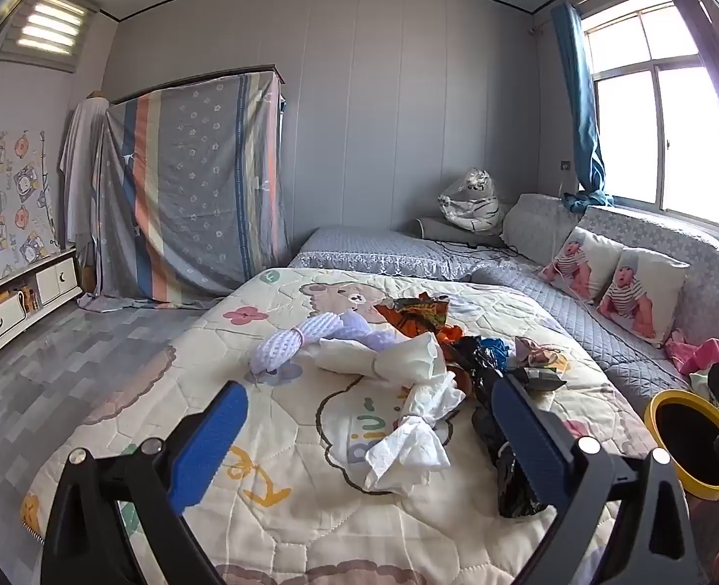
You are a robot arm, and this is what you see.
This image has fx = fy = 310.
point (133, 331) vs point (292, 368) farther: Point (133, 331).
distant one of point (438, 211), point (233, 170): Point (438, 211).
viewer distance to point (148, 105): 1.51 m.
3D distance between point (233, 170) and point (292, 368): 1.80 m.
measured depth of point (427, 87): 2.08 m.
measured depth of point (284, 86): 2.02 m.
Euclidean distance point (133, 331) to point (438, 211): 2.48 m.
